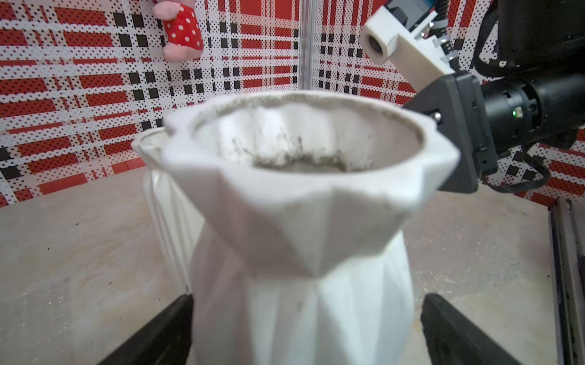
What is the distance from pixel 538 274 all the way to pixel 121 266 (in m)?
0.56

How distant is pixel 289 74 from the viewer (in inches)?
32.01

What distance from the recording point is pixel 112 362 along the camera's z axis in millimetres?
66

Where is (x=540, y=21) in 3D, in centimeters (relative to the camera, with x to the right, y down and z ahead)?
(17.4, -10.6, 14.9)

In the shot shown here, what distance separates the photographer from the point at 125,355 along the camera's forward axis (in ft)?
0.23

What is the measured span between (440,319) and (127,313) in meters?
0.31

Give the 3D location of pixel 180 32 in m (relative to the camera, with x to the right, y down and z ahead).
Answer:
(-0.210, -0.270, 0.453)

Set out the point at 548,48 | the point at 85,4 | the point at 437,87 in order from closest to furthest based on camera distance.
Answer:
the point at 437,87
the point at 548,48
the point at 85,4

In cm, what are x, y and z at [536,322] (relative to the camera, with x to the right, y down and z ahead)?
(27.7, 14.8, 25.1)

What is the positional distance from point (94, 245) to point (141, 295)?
12.7 centimetres

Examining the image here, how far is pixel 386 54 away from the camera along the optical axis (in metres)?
0.18

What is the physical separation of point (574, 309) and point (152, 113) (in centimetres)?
80.2

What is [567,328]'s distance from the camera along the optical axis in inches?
9.80

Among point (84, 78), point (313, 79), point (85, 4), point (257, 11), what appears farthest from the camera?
point (313, 79)

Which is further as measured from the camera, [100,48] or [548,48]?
[100,48]

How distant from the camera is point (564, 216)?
15.72 inches

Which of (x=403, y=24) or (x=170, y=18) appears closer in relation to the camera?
(x=403, y=24)

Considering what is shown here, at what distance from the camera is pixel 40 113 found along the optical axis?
0.45 meters

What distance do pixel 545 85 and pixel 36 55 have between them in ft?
2.24

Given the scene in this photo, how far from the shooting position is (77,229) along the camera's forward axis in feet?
1.25

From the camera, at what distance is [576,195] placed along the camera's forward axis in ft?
1.45

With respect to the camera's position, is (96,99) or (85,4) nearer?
(85,4)

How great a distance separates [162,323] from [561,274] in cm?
48.0
